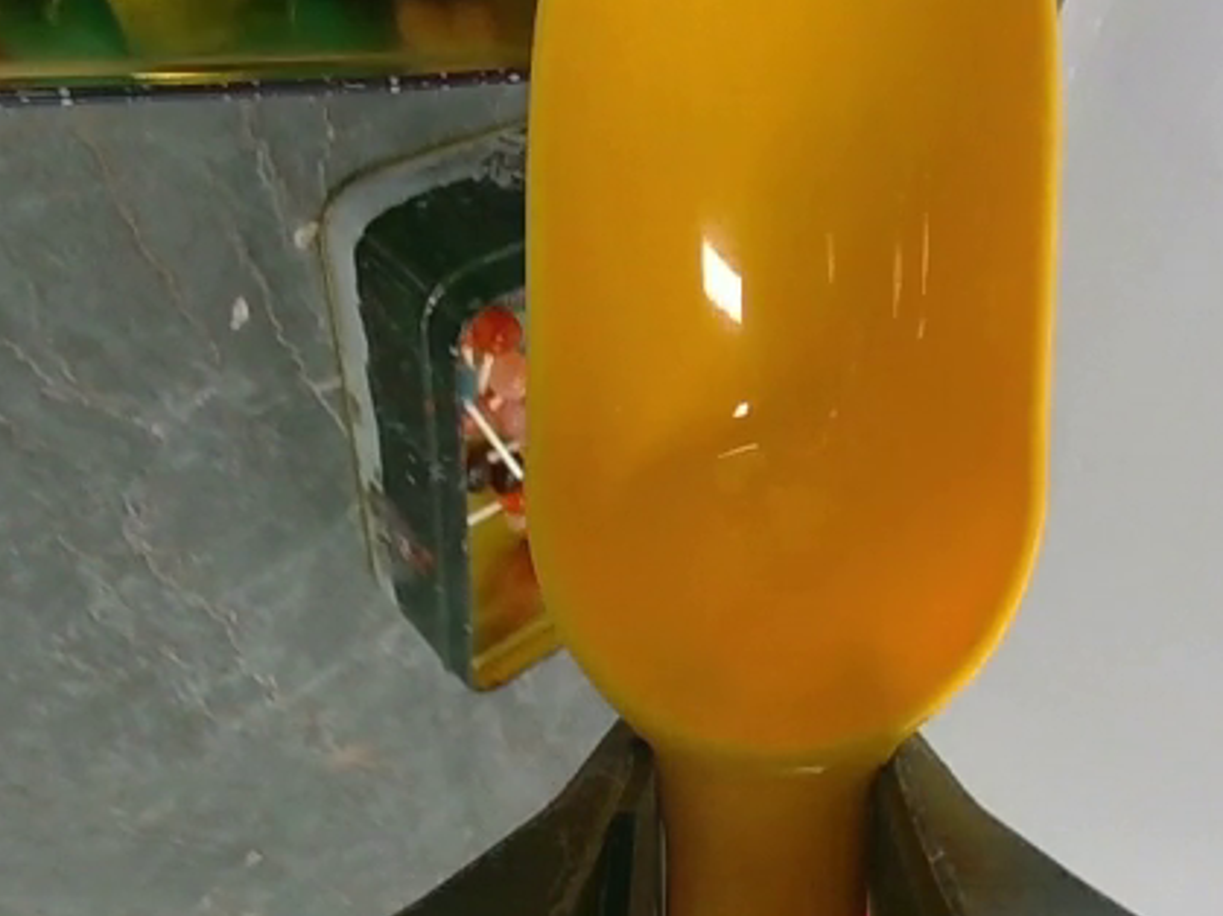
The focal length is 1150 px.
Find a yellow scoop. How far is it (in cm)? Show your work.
Pixel: (798, 115)
Opposite edges: (535, 551), (1031, 551)
Size in the image = 1031 - 535 = 496 px
True size: about 5.4 cm
Distance = focal length * true size / size in the image = 1150 * 5.4 / 496 = 12.5 cm
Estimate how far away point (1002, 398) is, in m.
0.122
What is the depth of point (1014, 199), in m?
0.120
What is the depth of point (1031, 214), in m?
0.121
